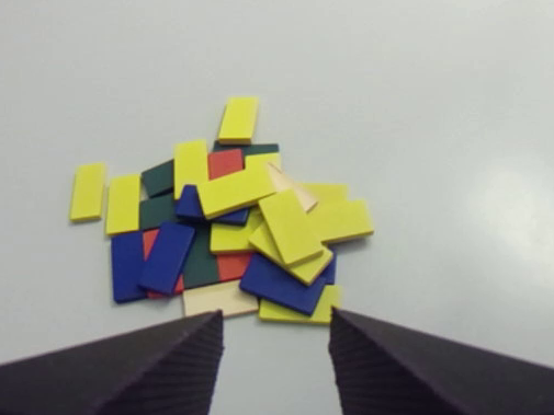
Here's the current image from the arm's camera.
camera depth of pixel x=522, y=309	248mm.
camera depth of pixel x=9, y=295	285mm.
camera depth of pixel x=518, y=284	255mm.
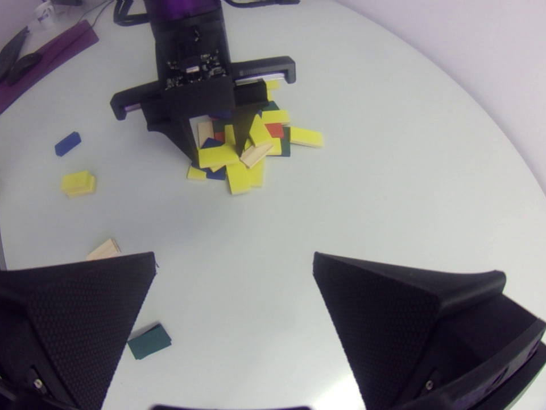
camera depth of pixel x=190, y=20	139mm.
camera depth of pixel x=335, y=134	326mm.
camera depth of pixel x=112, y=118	318mm.
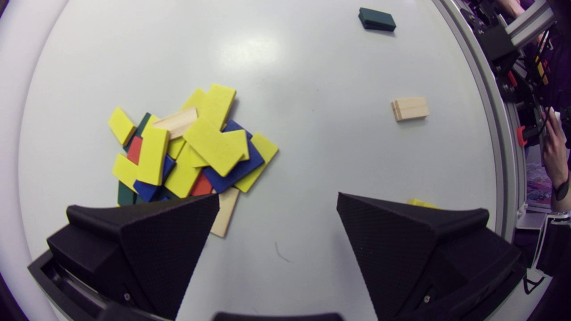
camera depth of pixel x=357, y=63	170mm.
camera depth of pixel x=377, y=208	71mm.
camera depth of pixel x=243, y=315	131mm.
